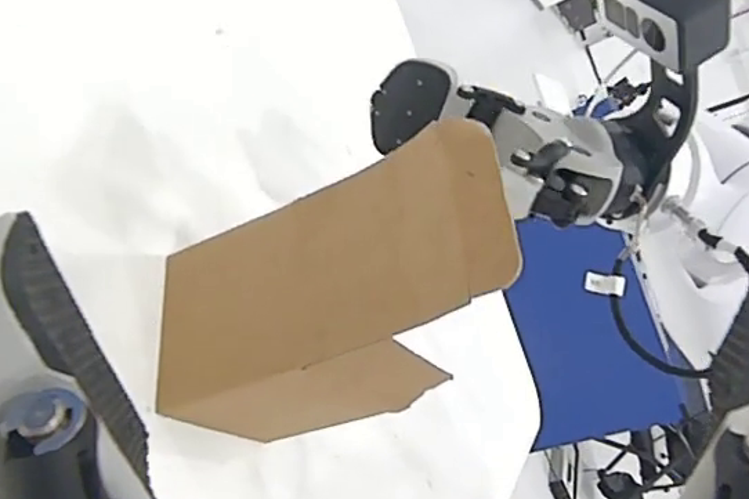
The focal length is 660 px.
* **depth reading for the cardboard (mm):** 281
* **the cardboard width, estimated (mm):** 110
